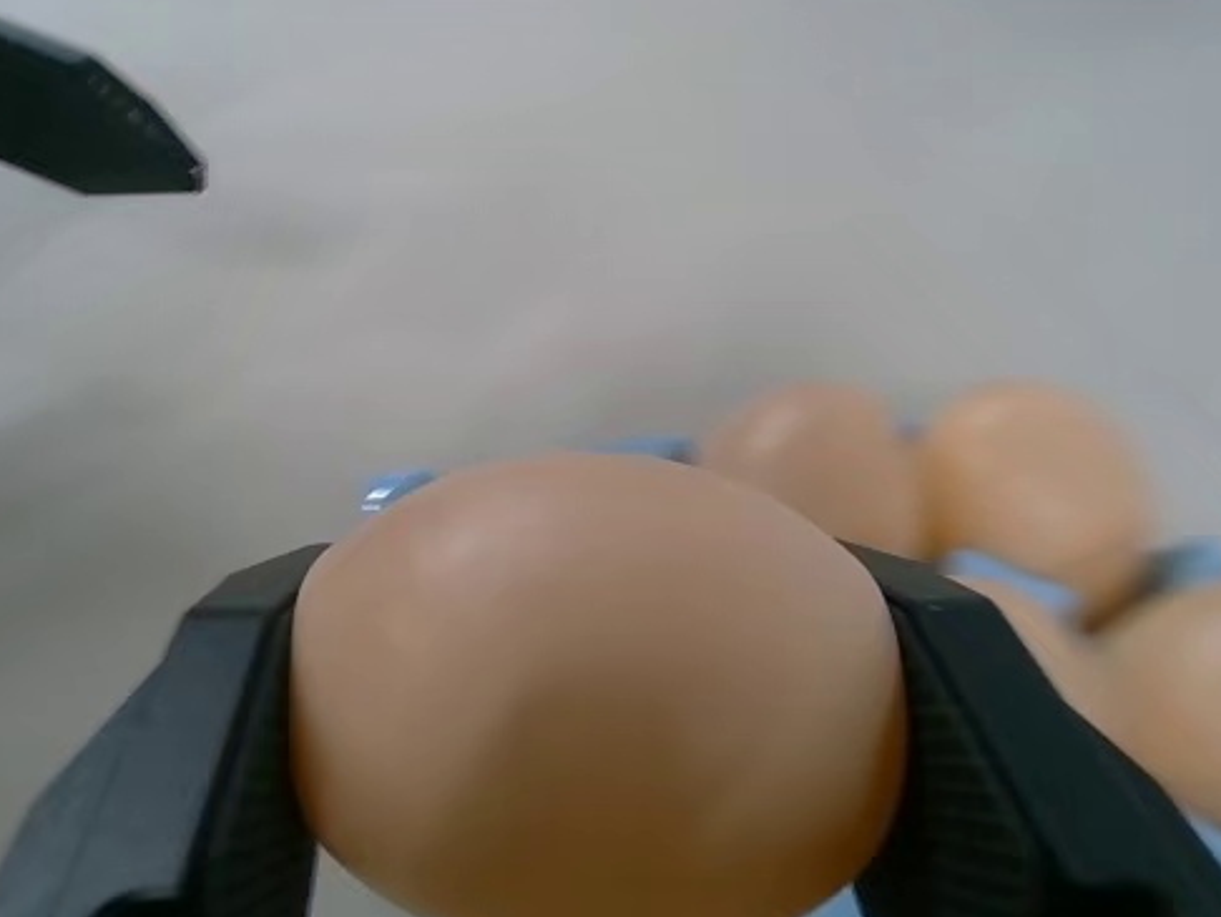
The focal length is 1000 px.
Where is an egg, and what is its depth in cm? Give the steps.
Position in the image: (599, 684)
Opposite edges: (292, 709), (903, 709)
Apparent span = 903 - 292 = 611 px
Physical span ~ 4.4 cm
Depth = focal length * physical span / apparent span = 1000 * 4.4 / 611 = 7.2 cm
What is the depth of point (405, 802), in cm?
6.6
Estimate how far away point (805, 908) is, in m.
0.069
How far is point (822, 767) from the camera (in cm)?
6.7
